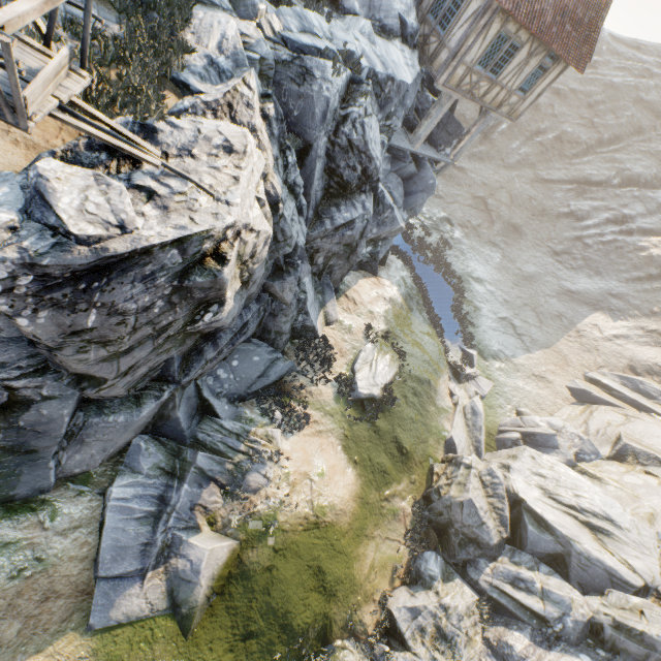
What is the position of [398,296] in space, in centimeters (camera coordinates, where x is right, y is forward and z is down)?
(415, 2028, -206)

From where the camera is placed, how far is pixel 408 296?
2133cm

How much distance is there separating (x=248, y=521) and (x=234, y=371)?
14.3ft

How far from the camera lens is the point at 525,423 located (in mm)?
19672

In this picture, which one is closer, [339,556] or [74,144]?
[74,144]

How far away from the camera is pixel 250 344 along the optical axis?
10836 mm

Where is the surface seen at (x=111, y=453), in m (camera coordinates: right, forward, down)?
(-5.18, 7.80, 2.91)

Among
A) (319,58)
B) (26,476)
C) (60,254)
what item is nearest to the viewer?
(60,254)

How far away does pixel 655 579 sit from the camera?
12.4 metres

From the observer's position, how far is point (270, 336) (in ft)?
37.3

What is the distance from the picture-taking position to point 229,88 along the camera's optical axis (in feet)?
20.1

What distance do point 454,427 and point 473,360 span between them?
19.3 ft

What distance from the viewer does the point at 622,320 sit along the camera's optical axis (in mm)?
28016

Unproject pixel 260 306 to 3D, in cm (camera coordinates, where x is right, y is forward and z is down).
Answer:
(-208, 985, -72)

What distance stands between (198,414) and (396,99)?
13.3 metres

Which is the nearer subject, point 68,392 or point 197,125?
point 197,125

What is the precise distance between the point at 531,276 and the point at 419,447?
2158 centimetres

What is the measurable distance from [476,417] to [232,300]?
16.3 meters

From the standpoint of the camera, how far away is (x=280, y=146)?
25.3ft

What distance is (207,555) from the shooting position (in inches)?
331

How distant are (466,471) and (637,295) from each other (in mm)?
27468

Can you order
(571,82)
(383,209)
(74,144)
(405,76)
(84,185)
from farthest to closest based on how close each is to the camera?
(571,82), (383,209), (405,76), (74,144), (84,185)

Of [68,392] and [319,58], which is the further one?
[319,58]
